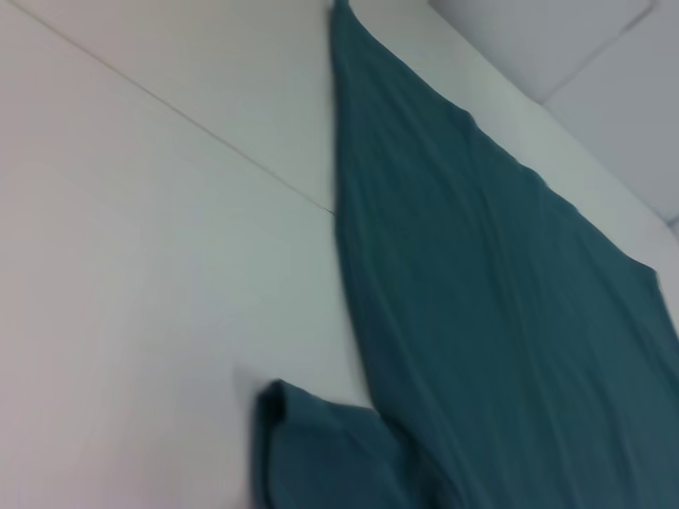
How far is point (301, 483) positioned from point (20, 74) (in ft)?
0.66

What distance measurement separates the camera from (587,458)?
0.42 metres

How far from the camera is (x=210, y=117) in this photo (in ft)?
1.15

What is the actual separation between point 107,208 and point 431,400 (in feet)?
0.58

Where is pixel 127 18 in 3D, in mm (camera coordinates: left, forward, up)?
(110, 350, 129)

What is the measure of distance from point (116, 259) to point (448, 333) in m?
0.21

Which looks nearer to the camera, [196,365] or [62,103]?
[196,365]

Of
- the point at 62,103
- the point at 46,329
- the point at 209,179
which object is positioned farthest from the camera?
the point at 209,179

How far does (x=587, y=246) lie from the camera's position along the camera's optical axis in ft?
2.31

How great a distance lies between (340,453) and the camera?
0.27m

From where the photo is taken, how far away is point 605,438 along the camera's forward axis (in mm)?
453

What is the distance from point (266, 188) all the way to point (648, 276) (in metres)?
0.61

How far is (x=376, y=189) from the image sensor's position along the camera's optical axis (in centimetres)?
43.6

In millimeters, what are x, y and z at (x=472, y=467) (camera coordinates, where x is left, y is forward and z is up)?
(-69, 319, -102)

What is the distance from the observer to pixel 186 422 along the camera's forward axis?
0.743ft

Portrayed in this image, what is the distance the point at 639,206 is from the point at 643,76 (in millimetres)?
220

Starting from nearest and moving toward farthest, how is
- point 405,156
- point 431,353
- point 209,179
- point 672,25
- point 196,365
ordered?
point 196,365 → point 209,179 → point 431,353 → point 405,156 → point 672,25

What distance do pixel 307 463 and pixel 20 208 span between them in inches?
5.61

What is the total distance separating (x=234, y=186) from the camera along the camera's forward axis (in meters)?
0.33

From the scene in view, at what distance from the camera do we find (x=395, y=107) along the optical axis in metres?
0.55

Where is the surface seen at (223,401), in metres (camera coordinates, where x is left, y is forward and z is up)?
(0.041, 0.243, -0.054)

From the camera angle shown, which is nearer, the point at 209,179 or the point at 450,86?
the point at 209,179
